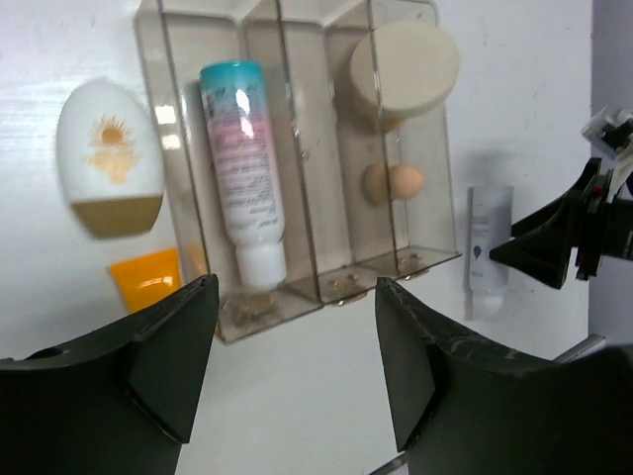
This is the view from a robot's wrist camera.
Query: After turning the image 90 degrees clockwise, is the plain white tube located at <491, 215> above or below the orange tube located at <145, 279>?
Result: Below
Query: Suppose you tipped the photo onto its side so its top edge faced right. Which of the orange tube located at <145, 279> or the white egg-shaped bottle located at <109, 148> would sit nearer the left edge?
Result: The orange tube
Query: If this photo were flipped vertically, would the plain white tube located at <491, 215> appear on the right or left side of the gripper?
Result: Right
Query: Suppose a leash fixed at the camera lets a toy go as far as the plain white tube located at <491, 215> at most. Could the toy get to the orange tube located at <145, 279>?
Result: Yes
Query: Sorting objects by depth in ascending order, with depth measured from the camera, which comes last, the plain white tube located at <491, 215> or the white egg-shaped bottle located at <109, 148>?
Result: The plain white tube
